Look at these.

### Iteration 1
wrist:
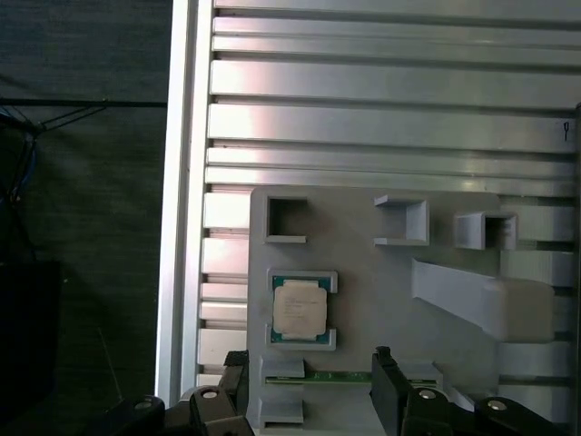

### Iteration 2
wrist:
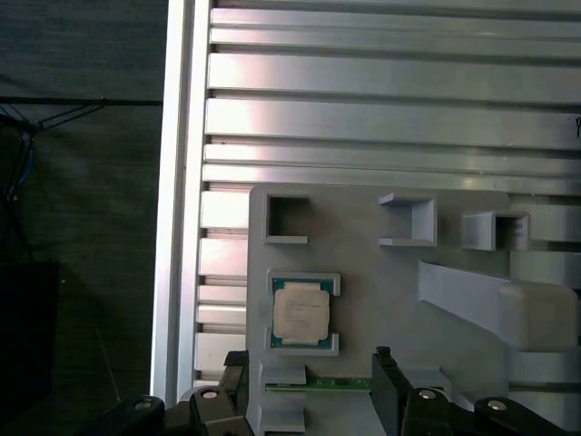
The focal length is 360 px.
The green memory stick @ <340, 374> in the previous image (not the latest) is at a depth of 0.30 metres.
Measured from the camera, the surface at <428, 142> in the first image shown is 0.32 metres away.
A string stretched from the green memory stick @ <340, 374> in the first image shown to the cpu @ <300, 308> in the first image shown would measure 0.07 metres.
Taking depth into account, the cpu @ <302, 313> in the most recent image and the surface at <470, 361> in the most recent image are 0.15 metres apart.
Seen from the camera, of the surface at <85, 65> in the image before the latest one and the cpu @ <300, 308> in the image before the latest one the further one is the surface at <85, 65> in the image before the latest one.
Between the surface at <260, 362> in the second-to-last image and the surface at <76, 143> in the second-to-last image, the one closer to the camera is the surface at <260, 362> in the second-to-last image.
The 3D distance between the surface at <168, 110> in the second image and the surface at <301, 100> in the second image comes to 0.11 metres.
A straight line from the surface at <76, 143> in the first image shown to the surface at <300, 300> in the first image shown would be 1.19 metres long.
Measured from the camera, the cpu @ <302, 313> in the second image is 0.28 metres away.
